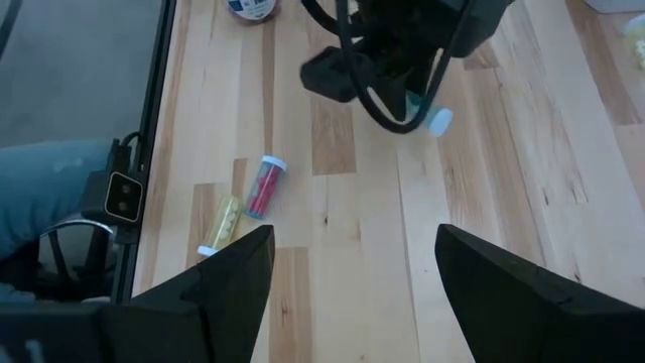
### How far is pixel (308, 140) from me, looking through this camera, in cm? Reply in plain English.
Pixel (308, 140) has a depth from the camera of 36.2 cm.

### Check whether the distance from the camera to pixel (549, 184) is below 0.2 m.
No.

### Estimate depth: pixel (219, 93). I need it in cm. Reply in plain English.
The camera sees pixel (219, 93) at a depth of 39.5 cm.

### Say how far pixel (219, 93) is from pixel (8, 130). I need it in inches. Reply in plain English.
Between pixel (219, 93) and pixel (8, 130), the distance is 63.1 in.

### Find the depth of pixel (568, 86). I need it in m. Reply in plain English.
Pixel (568, 86) sits 0.351 m from the camera.

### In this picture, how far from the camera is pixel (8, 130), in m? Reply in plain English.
Pixel (8, 130) has a depth from the camera of 1.399 m.

